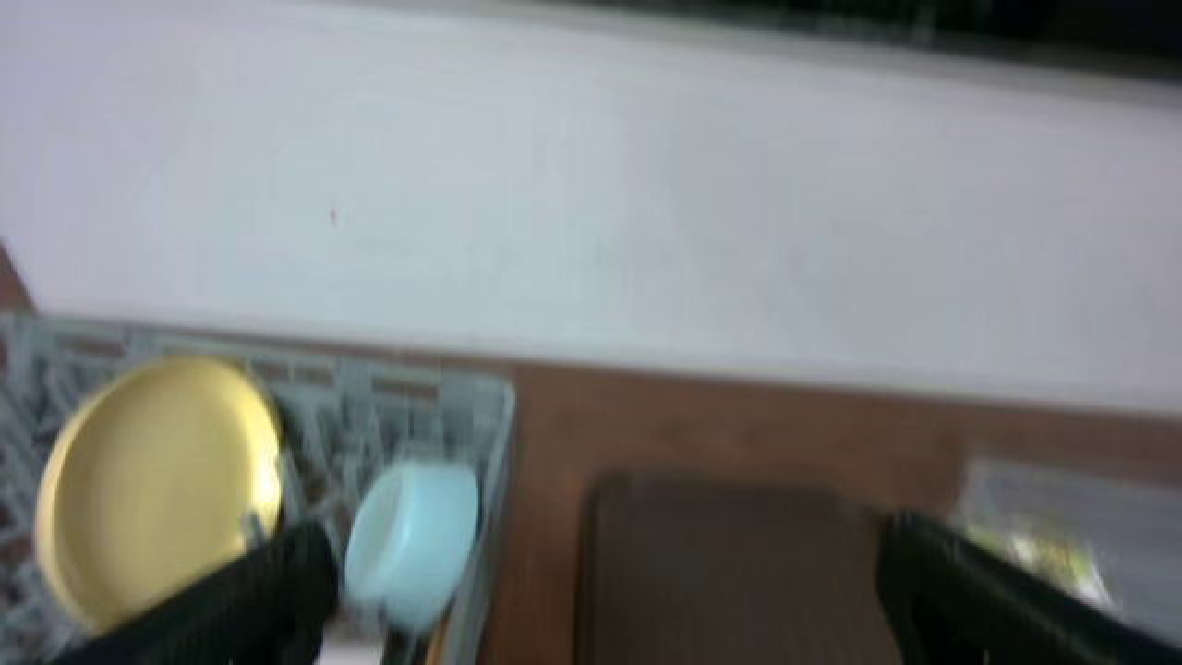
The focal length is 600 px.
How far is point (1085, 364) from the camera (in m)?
0.716
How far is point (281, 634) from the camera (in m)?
0.082
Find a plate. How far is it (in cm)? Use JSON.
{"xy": [161, 471], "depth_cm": 40.4}
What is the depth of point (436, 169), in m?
0.574
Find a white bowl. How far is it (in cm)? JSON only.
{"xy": [412, 536], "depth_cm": 38.1}
